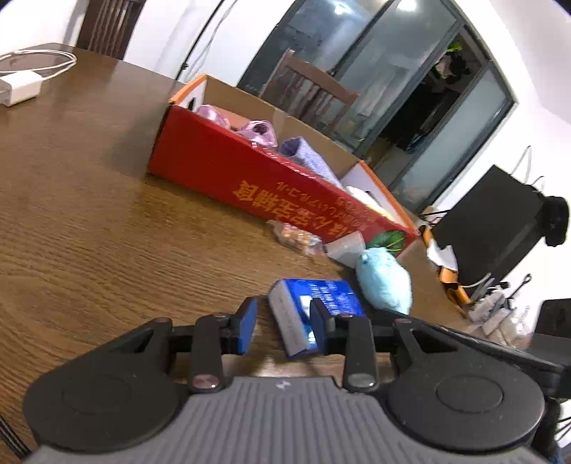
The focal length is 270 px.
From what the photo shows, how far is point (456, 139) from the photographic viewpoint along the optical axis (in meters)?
2.15

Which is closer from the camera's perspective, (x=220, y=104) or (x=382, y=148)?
(x=220, y=104)

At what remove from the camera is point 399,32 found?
4.947ft

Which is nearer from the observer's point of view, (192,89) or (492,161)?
(192,89)

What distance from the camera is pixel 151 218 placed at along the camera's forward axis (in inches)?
7.34

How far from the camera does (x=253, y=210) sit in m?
0.26

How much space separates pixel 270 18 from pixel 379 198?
1.68m

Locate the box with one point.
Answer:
(250, 182)

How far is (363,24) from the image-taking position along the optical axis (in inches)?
58.12

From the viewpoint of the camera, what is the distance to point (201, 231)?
21.0 centimetres

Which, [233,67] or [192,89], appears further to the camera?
[233,67]

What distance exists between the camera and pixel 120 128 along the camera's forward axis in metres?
0.24

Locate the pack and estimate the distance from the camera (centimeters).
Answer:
(329, 293), 18.7 centimeters

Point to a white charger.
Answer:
[18,89]

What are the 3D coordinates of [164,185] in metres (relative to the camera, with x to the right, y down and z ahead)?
(-0.109, -0.048, 0.222)

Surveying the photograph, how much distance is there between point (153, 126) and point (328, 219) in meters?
0.24

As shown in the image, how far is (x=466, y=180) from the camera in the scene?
2348 millimetres

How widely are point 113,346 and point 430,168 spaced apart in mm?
2875

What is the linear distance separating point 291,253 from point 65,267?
19.7 centimetres

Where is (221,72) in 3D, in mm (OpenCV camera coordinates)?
(-430, -1131, 1529)
